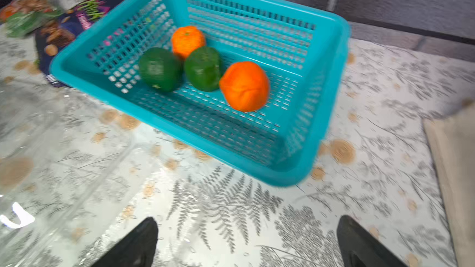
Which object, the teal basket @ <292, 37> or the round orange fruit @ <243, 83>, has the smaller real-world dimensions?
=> the round orange fruit
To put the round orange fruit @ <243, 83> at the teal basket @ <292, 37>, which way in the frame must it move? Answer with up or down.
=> up
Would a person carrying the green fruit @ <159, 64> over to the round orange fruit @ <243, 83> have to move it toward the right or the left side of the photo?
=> right
